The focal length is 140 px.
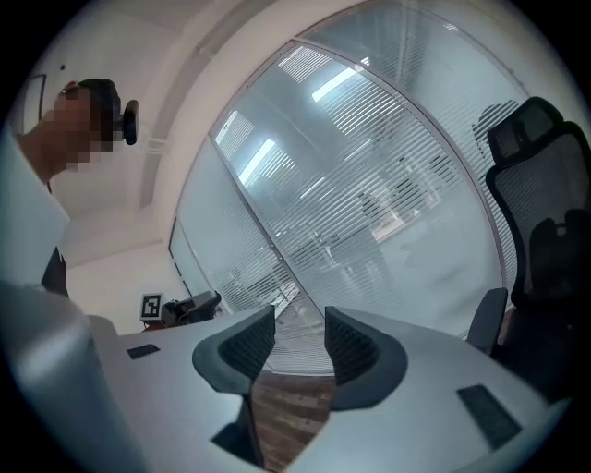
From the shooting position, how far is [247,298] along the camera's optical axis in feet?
3.285

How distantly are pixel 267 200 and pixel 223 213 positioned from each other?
0.416m

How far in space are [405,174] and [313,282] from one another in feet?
2.209

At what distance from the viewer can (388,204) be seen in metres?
0.518

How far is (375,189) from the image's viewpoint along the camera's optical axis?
0.529 metres

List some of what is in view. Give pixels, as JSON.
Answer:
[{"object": "chair", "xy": [541, 221]}]

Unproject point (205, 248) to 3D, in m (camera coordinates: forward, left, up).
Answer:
(1.134, 0.833, -0.112)

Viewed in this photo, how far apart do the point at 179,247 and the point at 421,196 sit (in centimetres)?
226.4

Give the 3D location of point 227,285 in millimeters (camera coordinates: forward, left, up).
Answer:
(1086, 595, -430)

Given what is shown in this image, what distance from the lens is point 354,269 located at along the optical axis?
62.6cm

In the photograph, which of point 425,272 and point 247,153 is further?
point 247,153

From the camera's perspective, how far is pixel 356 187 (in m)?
0.563

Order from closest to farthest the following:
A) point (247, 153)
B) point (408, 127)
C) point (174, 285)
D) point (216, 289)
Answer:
1. point (408, 127)
2. point (247, 153)
3. point (216, 289)
4. point (174, 285)

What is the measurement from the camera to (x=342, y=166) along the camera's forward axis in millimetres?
570

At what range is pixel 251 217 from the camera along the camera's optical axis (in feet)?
2.723

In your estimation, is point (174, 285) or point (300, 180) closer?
point (300, 180)

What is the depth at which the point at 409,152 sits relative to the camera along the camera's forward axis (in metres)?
0.430

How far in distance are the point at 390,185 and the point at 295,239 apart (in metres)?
0.518
